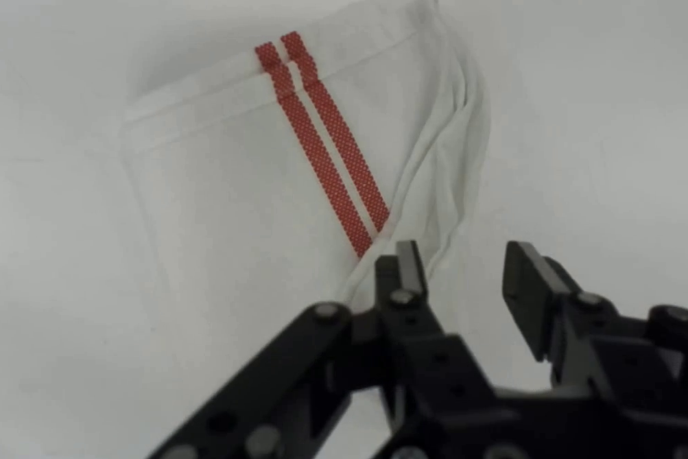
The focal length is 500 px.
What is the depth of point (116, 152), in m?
0.230
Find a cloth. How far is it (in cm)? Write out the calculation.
Pixel: (254, 184)
Edges: (154, 254), (483, 83)
Size in pixels = √((483 - 154)² + (254 - 83)²) = 371 px
Physical size ≈ 18.4 cm
Distance from the camera = focal length × physical size / size in pixels = 500 × 18.4 / 371 = 24.8 cm
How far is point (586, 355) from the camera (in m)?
0.103
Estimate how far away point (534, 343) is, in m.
0.144
